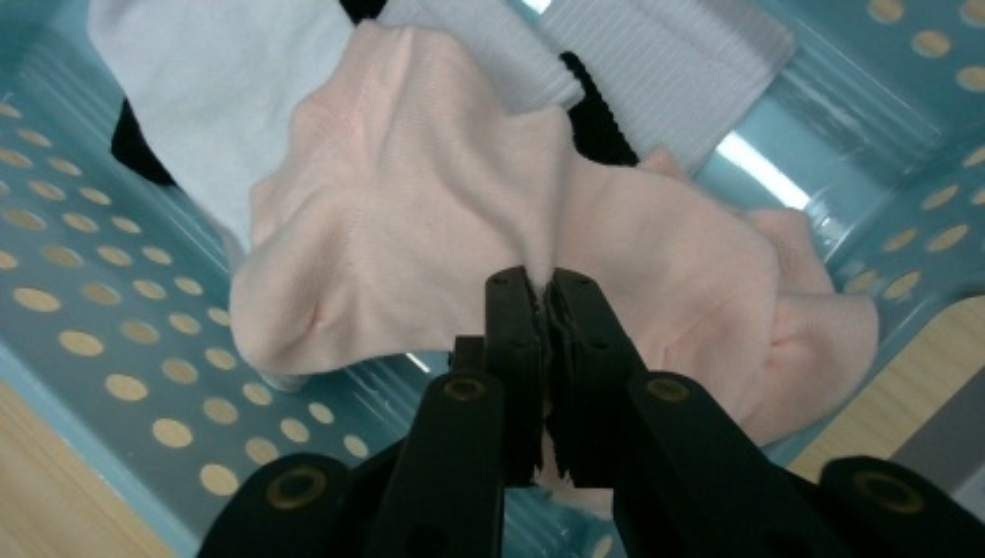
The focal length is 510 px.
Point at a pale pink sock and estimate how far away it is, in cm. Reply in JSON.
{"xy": [407, 210], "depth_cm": 11.3}
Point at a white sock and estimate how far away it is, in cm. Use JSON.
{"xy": [187, 70], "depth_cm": 17.0}
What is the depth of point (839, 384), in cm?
9.0
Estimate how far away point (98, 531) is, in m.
0.193
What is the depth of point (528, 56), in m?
0.142
